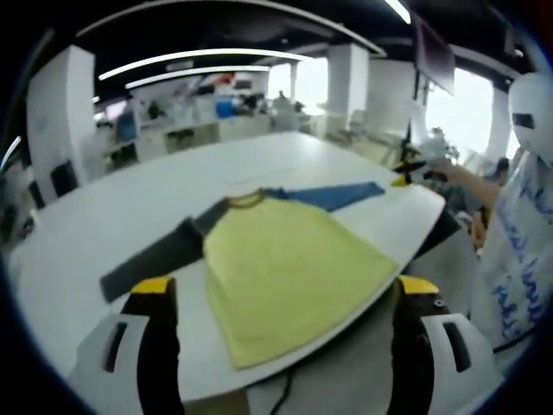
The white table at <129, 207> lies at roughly 49.3 cm from the camera.
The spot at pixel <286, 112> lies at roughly 239.3 cm from the camera.
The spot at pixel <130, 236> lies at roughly 38.2 cm from the camera.
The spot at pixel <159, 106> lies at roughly 419.5 cm from the camera.
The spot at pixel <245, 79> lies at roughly 463.2 cm from the camera.
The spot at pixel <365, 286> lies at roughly 30.5 cm from the camera.
